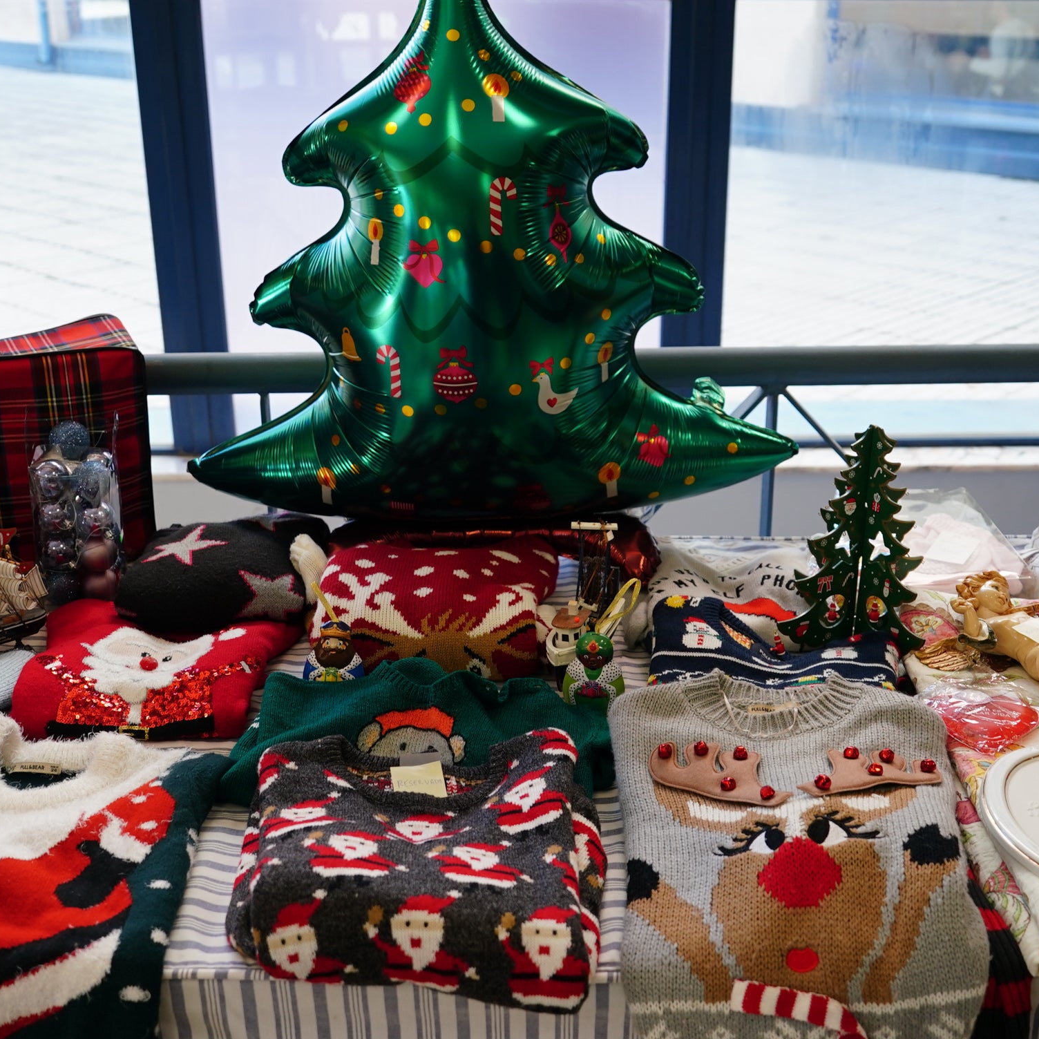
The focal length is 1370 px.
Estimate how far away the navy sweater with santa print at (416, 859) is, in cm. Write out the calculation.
Edge pixels: (233, 883), (601, 881)
Real span: about 25.7 cm
Span in the image = sqrt((601 - 233)^2 + (883 - 881)^2) = 368 px
Depth = focal length * real span / span in the image = 1370 * 25.7 / 368 = 95.7 cm
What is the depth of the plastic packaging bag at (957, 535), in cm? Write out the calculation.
Edge pixels: (903, 579), (1031, 579)
Real span: about 14.3 cm
Span in the image = 1031 - 903 = 128 px
Depth = focal length * real span / span in the image = 1370 * 14.3 / 128 = 153.1 cm
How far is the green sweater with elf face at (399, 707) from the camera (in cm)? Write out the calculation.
Edge pixels: (232, 746), (608, 731)
Real span: about 32.4 cm
Span in the image = sqrt((608 - 232)^2 + (746 - 731)^2) = 376 px
Depth = focal length * real span / span in the image = 1370 * 32.4 / 376 = 118.1 cm
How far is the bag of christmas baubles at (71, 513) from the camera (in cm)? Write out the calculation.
Edge pixels: (67, 420), (85, 596)
Real span: about 17.7 cm
Span in the image = sqrt((85 - 67)^2 + (596 - 420)^2) = 177 px
Depth = focal length * real span / span in the image = 1370 * 17.7 / 177 = 137.0 cm
